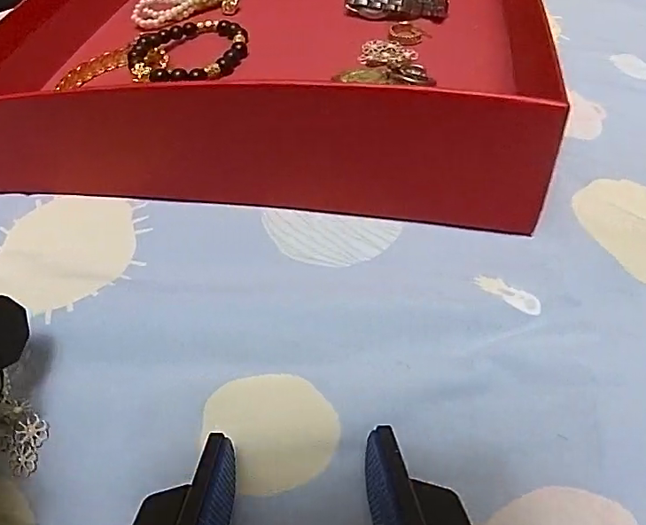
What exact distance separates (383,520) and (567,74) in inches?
8.14

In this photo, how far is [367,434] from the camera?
126 millimetres

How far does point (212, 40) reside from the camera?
0.860ft

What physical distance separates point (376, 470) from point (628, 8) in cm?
30.7

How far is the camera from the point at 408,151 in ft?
0.482

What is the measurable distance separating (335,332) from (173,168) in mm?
77

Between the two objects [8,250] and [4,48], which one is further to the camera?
[4,48]

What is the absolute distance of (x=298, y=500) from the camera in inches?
4.61

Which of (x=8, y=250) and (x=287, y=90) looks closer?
(x=287, y=90)

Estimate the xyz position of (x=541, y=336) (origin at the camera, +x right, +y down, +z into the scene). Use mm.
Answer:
(60, 19, 139)

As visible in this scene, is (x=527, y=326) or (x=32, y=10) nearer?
(x=527, y=326)

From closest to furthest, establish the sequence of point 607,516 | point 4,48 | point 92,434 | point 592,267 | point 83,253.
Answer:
point 607,516 → point 92,434 → point 592,267 → point 83,253 → point 4,48

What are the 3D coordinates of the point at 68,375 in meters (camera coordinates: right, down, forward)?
(-0.074, 0.032, 0.144)

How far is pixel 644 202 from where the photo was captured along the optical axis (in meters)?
0.166

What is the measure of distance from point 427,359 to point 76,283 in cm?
11.3

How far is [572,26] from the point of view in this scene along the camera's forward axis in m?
0.248

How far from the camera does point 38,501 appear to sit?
0.391 feet

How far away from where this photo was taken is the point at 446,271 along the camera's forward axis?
0.155 m

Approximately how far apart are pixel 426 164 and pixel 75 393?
11.8cm

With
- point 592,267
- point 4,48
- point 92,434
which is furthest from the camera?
point 4,48

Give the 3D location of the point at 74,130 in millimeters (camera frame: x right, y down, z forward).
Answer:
(-82, -45, 165)

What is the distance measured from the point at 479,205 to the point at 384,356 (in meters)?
0.054

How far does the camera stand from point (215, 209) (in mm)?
180
